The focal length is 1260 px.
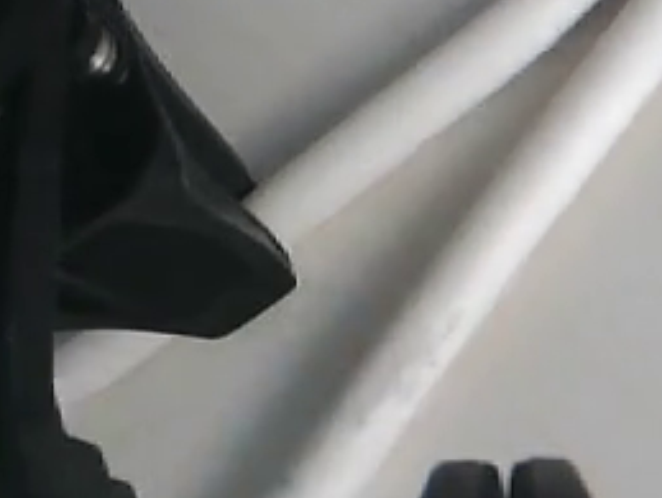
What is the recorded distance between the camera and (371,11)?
0.882 ft

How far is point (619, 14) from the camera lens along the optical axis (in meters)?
0.241

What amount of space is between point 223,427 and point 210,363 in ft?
0.044

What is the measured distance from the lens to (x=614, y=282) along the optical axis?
237 mm

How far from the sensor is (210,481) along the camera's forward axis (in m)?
0.260

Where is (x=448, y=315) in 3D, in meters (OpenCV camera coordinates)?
(0.023, 0.013, 0.246)

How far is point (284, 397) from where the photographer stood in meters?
0.258

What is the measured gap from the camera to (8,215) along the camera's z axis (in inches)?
6.28

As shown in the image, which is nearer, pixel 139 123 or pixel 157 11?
pixel 139 123

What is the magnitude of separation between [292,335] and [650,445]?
0.076m

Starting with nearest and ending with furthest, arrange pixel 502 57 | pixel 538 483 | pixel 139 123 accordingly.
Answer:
pixel 538 483, pixel 139 123, pixel 502 57

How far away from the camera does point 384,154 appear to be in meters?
0.254

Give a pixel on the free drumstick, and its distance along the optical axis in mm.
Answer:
(474, 284), 245 mm

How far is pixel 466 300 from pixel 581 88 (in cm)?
4.7

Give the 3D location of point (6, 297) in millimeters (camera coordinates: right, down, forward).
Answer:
(-38, 6, 157)

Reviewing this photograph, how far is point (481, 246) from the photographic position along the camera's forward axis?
0.805ft

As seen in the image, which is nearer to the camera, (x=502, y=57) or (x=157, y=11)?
(x=502, y=57)

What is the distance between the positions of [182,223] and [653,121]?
95mm
